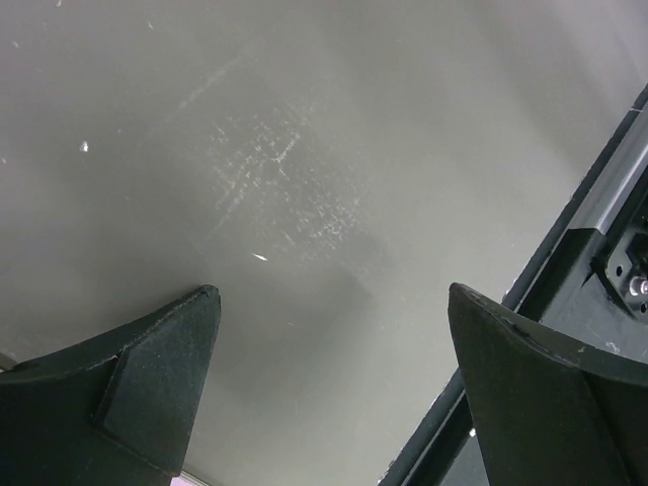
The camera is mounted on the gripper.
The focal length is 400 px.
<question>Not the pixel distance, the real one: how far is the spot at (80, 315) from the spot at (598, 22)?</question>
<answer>0.316 m</answer>
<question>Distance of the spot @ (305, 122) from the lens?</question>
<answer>0.164 m</answer>
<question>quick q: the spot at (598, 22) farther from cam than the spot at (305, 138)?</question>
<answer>yep</answer>
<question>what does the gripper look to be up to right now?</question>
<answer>Hovering open, nothing held</answer>
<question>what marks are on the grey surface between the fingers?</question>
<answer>Pale scuffs and scratches</answer>
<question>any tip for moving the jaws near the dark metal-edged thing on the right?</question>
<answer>Go slow, don't bump its edge</answer>
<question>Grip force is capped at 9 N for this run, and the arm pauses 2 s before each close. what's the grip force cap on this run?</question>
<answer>The grip force is capped at 9 N.</answer>
